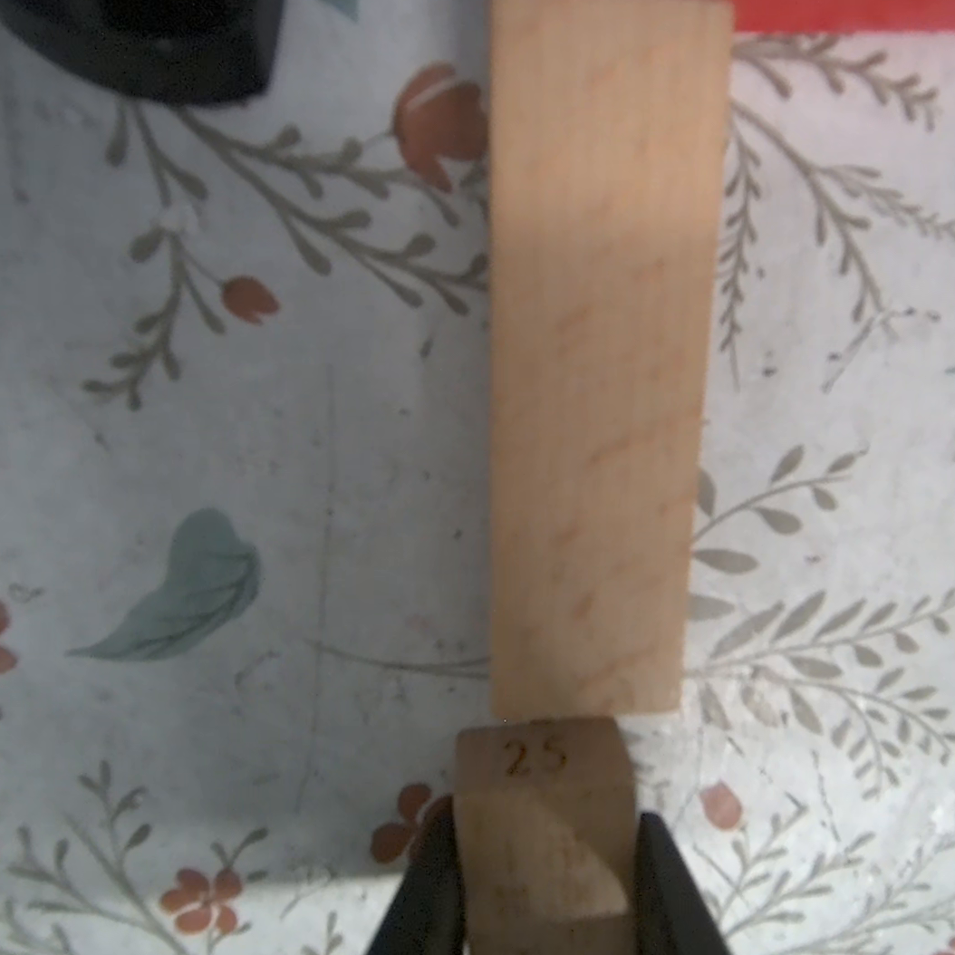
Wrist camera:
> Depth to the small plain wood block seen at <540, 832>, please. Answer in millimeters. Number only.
76
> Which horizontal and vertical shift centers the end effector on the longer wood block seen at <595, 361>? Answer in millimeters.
5 right / 70 up
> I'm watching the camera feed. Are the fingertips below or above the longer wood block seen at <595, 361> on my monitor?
below
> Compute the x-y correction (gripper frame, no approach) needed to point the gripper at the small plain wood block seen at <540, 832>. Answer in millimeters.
1 left / 19 up
